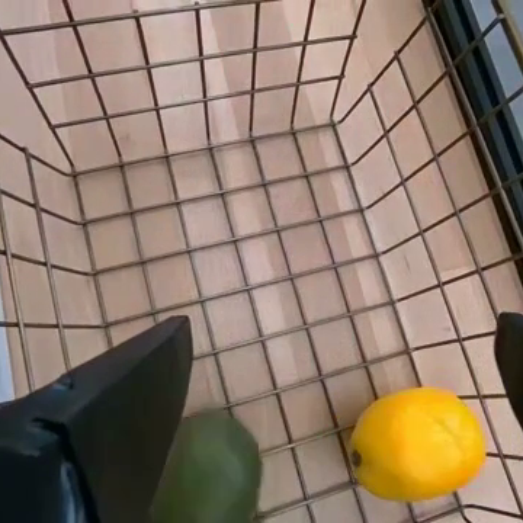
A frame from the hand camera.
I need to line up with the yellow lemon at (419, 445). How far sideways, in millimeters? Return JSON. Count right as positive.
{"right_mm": 44}

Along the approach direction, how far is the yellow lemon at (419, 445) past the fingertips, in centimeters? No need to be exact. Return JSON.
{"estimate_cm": 7}

